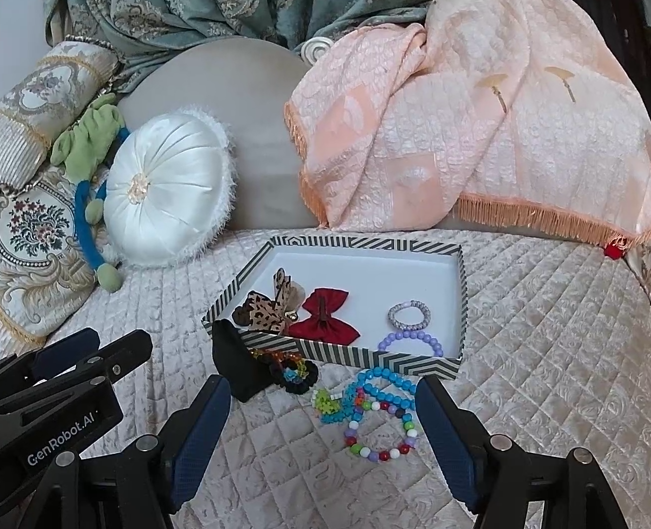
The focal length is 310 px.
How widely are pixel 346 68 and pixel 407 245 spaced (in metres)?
0.375

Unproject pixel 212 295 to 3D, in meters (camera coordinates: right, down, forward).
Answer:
(-0.194, 0.051, 0.503)

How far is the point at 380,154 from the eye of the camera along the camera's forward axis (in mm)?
553

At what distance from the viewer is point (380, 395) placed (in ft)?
0.943

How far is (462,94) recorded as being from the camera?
475 millimetres

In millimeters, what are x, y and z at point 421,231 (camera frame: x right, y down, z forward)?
(186, -67, 577)

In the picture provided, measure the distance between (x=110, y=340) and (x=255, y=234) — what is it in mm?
400

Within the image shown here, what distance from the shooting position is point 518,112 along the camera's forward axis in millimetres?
424

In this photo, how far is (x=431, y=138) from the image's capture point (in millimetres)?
499

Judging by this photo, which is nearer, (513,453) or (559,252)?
(513,453)

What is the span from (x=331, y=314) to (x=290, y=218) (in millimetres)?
355

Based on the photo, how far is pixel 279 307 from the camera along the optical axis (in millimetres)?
413

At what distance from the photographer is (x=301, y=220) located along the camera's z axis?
0.697 m

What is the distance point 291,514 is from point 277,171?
626 mm

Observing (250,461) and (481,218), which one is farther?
(481,218)

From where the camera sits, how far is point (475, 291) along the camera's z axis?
16.06 inches

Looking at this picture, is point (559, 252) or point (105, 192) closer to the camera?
point (559, 252)

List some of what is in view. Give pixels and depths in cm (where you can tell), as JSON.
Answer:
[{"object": "tray", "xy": [463, 289], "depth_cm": 37.5}, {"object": "dark multicoloured scrunchie", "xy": [289, 367], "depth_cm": 33.3}, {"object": "purple bead bracelet", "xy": [409, 343]}, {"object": "blue bead bracelet", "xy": [385, 383]}, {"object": "red bow", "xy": [325, 321], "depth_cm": 37.8}, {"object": "black pouch", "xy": [236, 363], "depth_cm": 31.6}]
